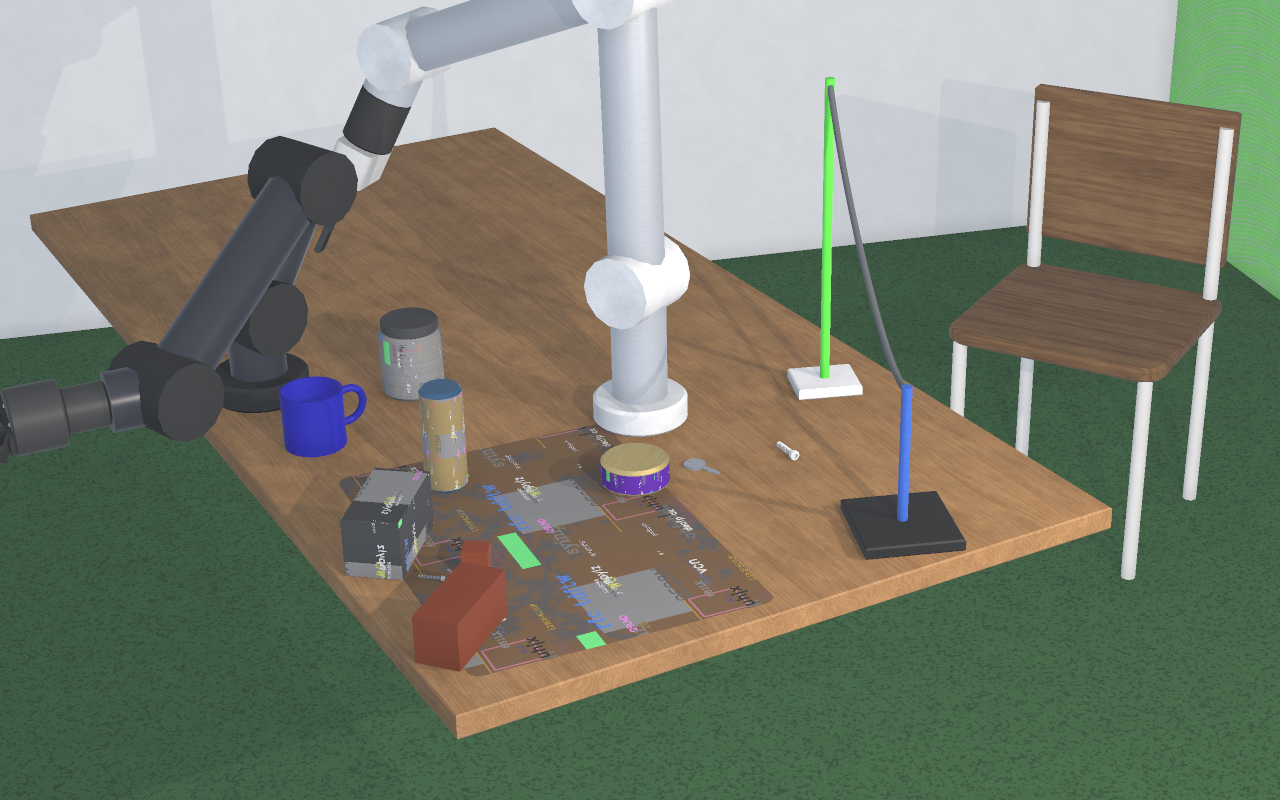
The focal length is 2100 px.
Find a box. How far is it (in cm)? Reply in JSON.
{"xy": [387, 523], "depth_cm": 235.4}
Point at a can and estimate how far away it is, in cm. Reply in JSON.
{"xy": [635, 469], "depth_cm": 254.1}
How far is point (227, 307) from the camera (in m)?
2.625
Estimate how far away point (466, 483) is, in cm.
258.1
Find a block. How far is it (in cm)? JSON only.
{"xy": [476, 552], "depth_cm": 237.5}
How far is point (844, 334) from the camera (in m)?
5.271
